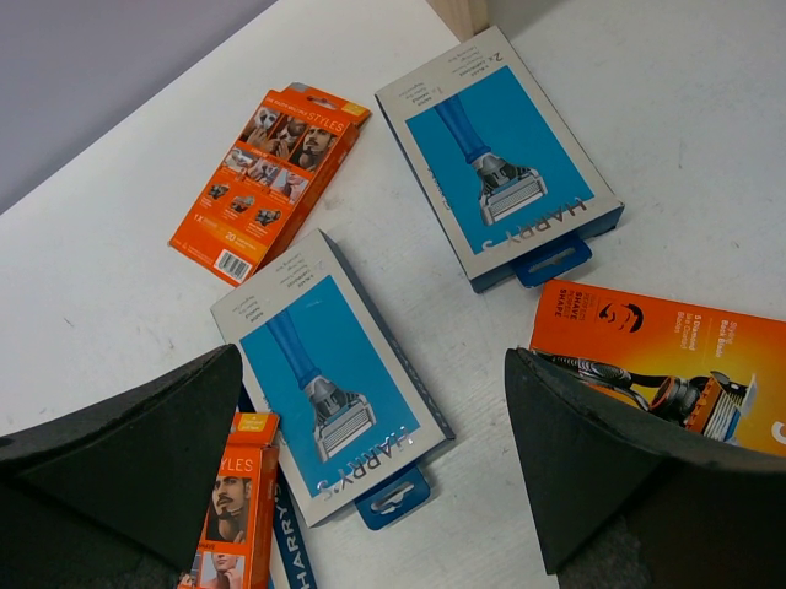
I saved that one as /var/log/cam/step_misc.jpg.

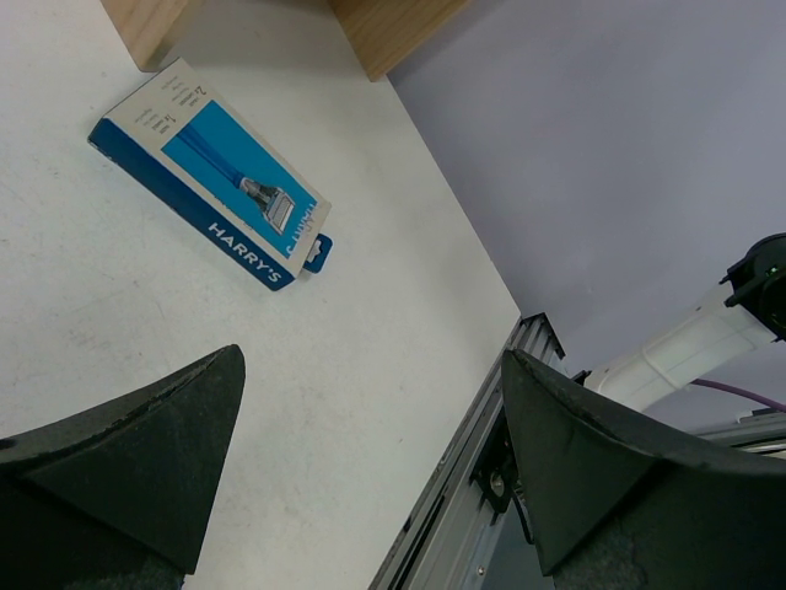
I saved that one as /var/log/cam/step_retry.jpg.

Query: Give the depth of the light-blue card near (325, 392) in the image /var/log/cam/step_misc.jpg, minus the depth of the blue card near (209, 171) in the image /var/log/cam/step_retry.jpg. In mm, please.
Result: -56 millimetres
